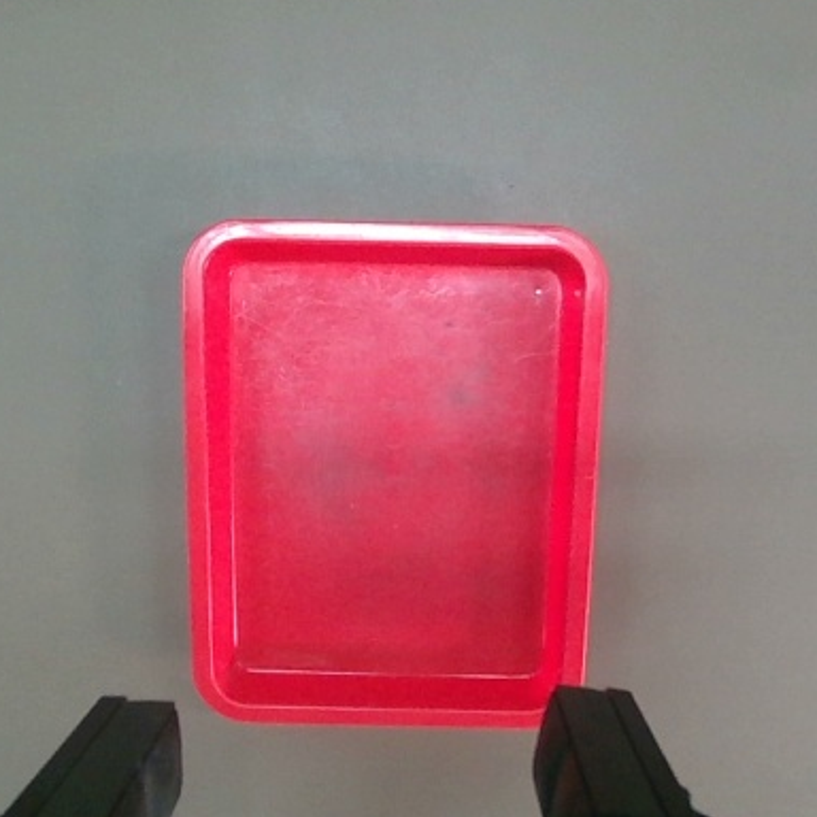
Prompt: How wide is the red tray @ <396, 379> from the gripper's point of view?
A: 2.9 inches B: 5.5 inches C: 1.5 inches D: 10.4 inches
Response: D

